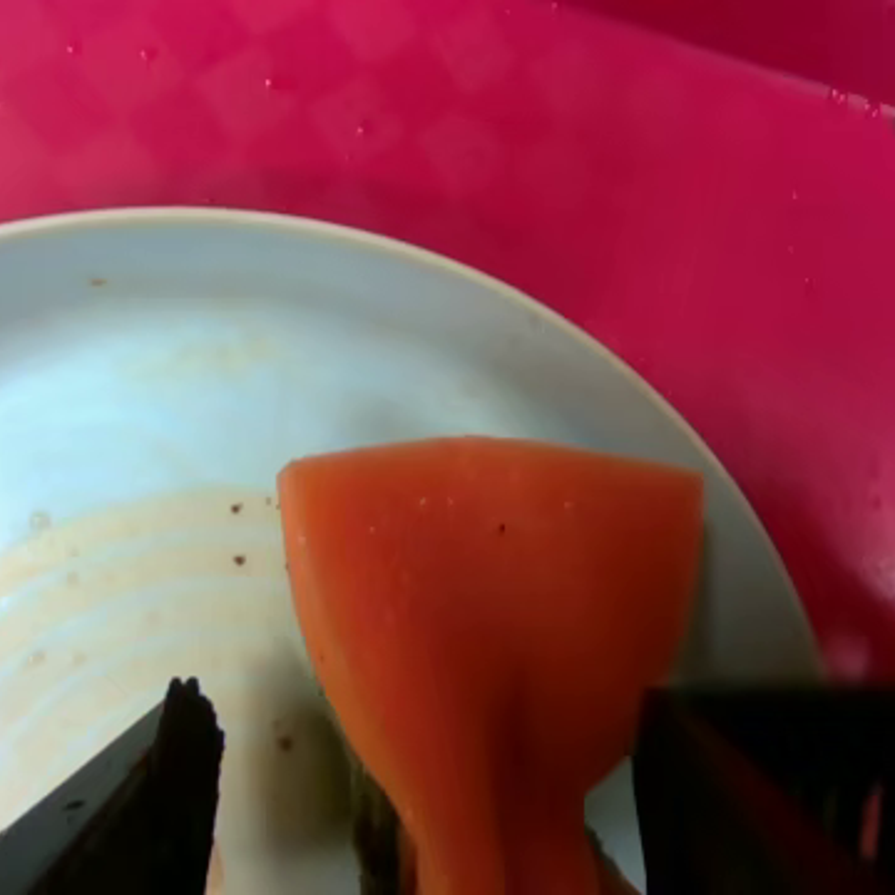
- Tell me the horizontal and vertical moves to align the end effector with the smeared plate at (13, 406). Measure in centimetres.
- left by 5.8 centimetres; up by 2.8 centimetres
- how much further forward from the jaw tips to the smeared plate at (13, 406)
Measure in centimetres.
- ~3.4 centimetres
